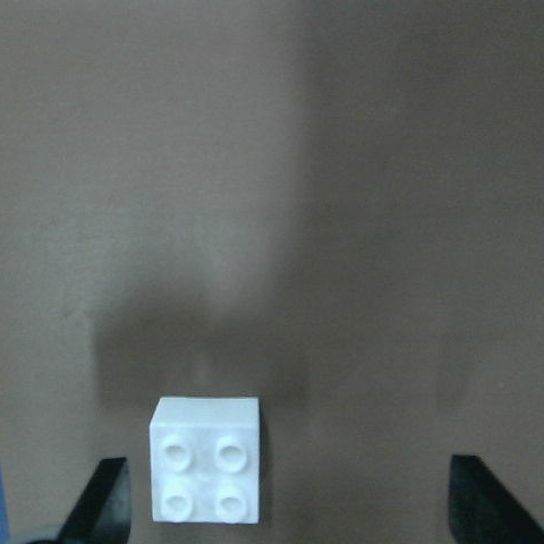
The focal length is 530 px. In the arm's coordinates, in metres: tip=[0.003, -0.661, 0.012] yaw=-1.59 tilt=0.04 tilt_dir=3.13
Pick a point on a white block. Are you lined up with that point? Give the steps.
White block: pixel (204, 439)
Going straight down, the gripper lands at: (288, 439)
Error right in the picture ≈ -0.026 m
Error up in the picture ≈ 0.008 m
Picture right, in the arm's axes = (cos(yaw), sin(yaw)) = (cos(-1.59), sin(-1.59)) = (-0.019, -1.000)
Picture up, in the arm's axes = (-sin(yaw), cos(yaw)) = (1.000, -0.019)
Move = error right × picture right + error up × picture up = -0.026 × (-0.019, -1.000) + 0.008 × (1.000, -0.019) = (0.008, 0.026) m
New position = tip + move = (0.003, -0.661) + (0.008, 0.026) = (0.011, -0.635) m
Distance to move = √(0.008² + 0.026²) = 0.027 m
Lined up (within 0.02 m)? 0.027 ≥ 0.02, so no
